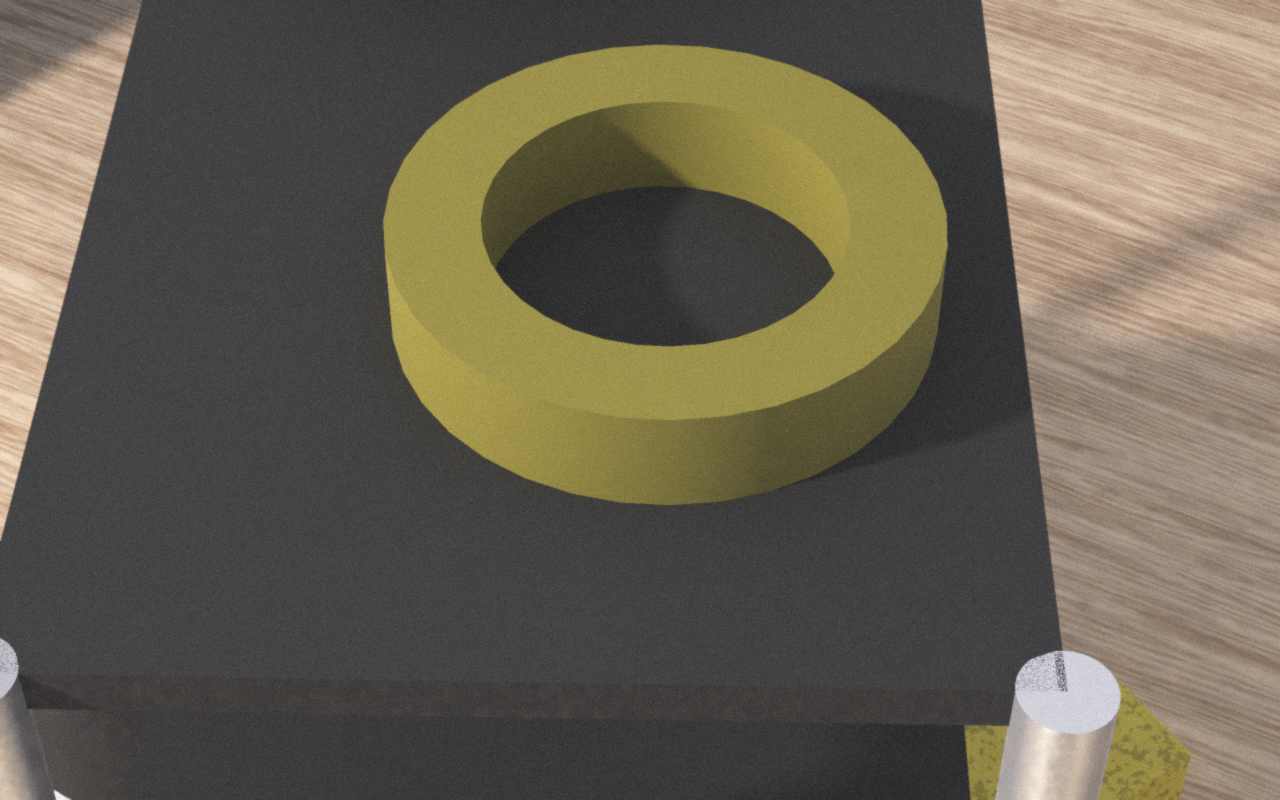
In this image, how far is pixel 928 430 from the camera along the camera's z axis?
1.677ft

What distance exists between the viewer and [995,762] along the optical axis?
1071mm

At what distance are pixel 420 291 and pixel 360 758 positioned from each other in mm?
159

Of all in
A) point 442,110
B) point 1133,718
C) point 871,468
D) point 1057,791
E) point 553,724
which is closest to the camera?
point 1057,791

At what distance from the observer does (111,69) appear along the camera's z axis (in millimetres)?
1465

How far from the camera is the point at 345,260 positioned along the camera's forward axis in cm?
54.6

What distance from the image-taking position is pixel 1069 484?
123.7 cm

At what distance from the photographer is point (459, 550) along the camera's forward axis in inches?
19.22

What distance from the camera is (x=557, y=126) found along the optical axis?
1.777 ft

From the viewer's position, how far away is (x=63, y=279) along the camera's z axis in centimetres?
133.9

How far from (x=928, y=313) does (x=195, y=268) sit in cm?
15.9

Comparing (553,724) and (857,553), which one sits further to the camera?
(553,724)

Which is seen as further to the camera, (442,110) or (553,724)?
(553,724)

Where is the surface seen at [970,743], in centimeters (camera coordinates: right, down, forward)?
(14.1, 14.7, 107.8)

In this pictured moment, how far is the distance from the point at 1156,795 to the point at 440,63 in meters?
0.607

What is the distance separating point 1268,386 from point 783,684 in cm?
87.3

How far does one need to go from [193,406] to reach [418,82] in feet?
0.371

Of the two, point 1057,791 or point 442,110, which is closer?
point 1057,791

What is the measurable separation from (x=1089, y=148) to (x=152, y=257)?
0.947m

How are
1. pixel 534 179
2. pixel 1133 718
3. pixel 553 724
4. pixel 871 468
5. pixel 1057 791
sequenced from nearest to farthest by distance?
pixel 1057 791
pixel 871 468
pixel 534 179
pixel 553 724
pixel 1133 718

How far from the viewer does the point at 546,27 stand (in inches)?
23.80

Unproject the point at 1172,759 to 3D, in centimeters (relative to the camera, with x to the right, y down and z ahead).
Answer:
(22.6, 15.3, 107.3)

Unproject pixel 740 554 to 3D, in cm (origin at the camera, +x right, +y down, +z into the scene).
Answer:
(1.9, 3.0, 48.8)
